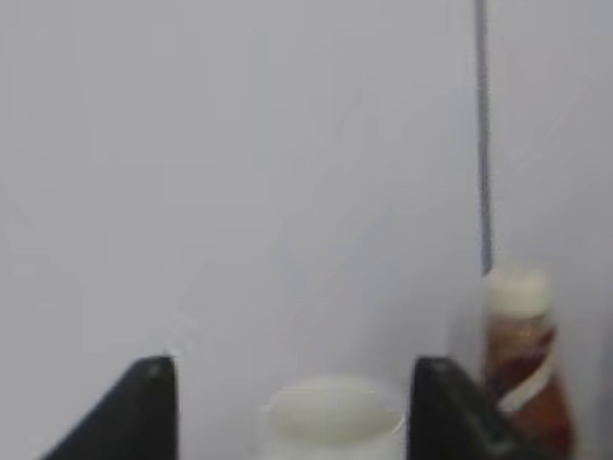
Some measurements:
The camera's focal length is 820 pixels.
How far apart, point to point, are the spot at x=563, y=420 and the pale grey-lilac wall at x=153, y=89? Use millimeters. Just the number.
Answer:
304
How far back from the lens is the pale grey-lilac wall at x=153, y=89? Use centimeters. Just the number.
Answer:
50.7
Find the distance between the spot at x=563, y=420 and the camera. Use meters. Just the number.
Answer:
0.456
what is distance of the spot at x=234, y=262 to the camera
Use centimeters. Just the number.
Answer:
53.4
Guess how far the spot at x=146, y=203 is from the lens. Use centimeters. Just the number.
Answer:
52.3
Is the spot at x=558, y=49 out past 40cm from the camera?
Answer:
yes
